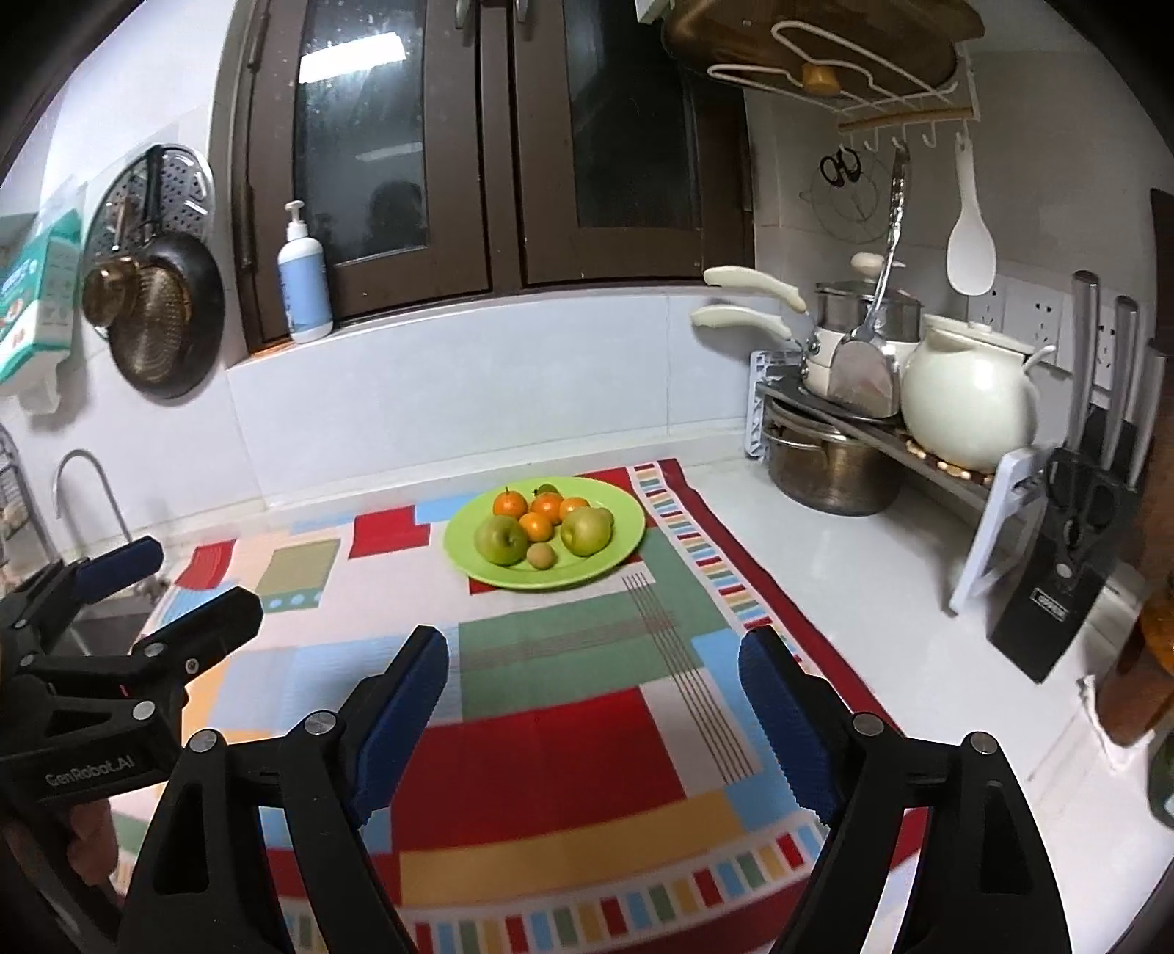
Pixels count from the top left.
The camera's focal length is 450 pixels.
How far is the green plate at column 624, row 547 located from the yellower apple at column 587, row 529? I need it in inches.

1.6 in

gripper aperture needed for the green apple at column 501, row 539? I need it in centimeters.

5.0 cm

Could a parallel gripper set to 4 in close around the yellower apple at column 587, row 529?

Yes

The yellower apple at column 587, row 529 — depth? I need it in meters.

0.446 m

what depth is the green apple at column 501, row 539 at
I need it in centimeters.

43.5 cm

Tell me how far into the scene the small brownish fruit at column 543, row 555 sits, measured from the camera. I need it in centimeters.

43.9 cm

